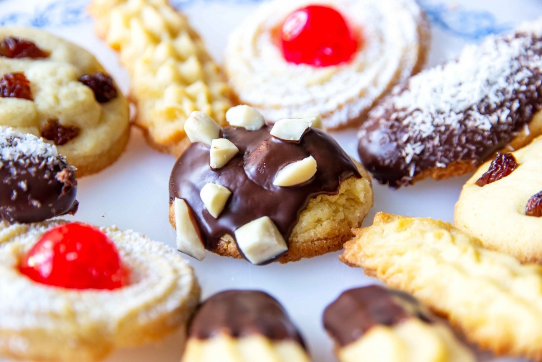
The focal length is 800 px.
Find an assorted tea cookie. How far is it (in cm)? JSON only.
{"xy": [265, 190], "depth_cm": 16.9}
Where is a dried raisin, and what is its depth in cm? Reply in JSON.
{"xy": [498, 169], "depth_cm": 18.0}
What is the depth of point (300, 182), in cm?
16.9
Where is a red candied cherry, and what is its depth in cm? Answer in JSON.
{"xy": [75, 259], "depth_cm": 14.9}
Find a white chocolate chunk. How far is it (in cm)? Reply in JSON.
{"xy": [187, 231], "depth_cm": 17.1}
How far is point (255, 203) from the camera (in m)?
0.17
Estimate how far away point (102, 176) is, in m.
0.20
